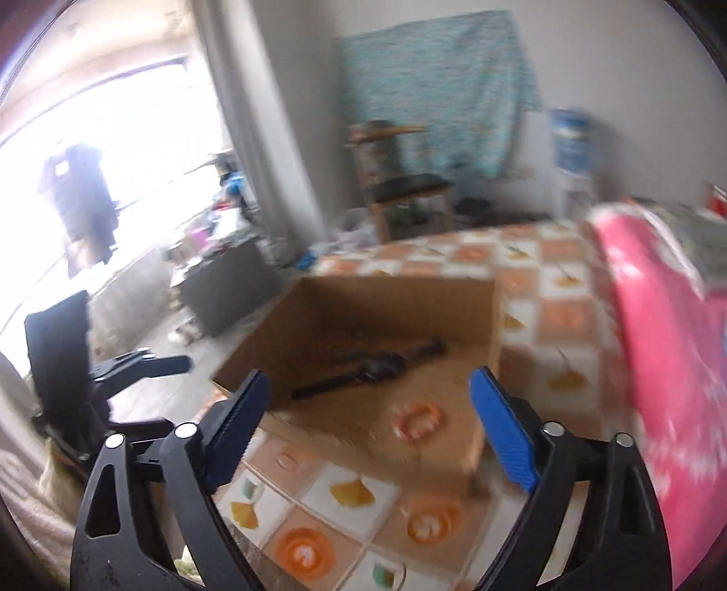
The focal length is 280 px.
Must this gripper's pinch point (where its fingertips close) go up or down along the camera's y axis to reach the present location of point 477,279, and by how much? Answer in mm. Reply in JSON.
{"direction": "up", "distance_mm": 58}

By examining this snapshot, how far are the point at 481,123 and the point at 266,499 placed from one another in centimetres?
195.9

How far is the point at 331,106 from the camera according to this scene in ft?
5.279

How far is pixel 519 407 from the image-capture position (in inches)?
3.07

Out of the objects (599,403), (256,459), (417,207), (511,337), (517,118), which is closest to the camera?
(599,403)

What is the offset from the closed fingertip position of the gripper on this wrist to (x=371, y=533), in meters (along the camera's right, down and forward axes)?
(-0.001, 0.193, 0.070)

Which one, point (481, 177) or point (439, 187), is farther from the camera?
point (481, 177)

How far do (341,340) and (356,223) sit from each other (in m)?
1.446

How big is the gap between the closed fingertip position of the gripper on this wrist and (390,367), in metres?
0.233

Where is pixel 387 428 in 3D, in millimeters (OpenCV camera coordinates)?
(19, 152, 298)

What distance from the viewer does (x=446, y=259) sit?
567 millimetres

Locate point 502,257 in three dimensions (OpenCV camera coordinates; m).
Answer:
(0.264, -0.080, 0.511)

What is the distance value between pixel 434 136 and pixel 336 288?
1649mm

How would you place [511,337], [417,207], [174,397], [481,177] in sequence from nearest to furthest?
1. [511,337]
2. [174,397]
3. [481,177]
4. [417,207]

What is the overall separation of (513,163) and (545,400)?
1734 mm

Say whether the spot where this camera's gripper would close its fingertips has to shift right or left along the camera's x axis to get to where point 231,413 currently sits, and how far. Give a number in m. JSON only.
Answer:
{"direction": "left", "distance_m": 0.048}

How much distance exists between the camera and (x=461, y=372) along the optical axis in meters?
0.334

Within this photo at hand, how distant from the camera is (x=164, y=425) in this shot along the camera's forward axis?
0.374 feet

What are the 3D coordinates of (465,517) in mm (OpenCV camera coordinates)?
(89, 208, 192)

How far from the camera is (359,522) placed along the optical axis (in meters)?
0.212

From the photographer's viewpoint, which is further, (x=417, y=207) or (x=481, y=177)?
(x=417, y=207)

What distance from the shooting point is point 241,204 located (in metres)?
1.738

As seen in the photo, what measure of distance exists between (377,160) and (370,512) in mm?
1833

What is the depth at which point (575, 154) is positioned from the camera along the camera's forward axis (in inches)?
43.27

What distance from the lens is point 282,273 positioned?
5.870 feet

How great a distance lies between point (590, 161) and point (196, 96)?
10.515ft

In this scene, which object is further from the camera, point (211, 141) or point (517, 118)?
point (211, 141)
